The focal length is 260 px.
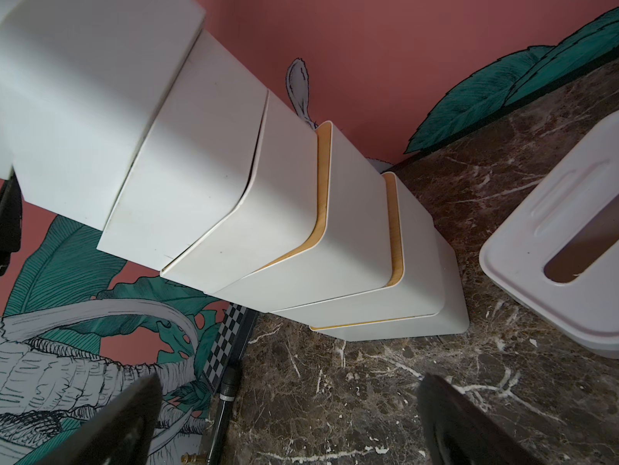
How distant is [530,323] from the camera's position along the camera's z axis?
31.7 cm

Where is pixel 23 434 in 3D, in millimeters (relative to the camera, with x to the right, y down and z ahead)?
(-603, 397, 483)

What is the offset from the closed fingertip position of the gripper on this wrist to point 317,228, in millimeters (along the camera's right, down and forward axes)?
(13, -56, 103)

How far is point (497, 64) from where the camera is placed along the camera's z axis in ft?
1.370

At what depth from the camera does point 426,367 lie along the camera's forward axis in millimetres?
368

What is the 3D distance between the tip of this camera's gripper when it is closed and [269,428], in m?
0.539

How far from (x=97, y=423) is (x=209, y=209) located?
119mm

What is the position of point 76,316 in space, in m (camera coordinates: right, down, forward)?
(-0.584, 0.194, 0.593)

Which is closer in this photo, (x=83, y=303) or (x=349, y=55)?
(x=349, y=55)

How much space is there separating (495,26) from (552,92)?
134mm

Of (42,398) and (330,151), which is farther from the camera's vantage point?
(42,398)

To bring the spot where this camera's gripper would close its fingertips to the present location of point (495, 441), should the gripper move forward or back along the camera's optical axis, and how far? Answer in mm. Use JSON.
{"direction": "back", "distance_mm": 27}

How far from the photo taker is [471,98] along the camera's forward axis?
0.463 meters

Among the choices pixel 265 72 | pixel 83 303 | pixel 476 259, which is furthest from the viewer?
pixel 83 303

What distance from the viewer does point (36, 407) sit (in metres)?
0.506

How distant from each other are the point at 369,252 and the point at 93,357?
751 mm

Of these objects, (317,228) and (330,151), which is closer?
(317,228)

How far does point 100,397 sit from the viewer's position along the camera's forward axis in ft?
1.923

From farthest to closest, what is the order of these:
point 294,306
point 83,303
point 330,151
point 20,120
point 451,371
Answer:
1. point 83,303
2. point 451,371
3. point 294,306
4. point 330,151
5. point 20,120

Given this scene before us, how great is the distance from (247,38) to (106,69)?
14.63 inches

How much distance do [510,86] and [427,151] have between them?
14.5 cm

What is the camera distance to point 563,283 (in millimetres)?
248

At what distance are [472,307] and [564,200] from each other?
154mm

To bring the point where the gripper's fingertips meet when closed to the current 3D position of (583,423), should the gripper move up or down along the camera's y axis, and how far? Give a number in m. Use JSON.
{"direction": "down", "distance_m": 0.112}

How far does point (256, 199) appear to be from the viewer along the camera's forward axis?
167 millimetres

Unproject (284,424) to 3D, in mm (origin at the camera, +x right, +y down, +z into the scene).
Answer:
(-51, 349, 497)

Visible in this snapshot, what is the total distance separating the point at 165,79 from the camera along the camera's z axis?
13.8cm
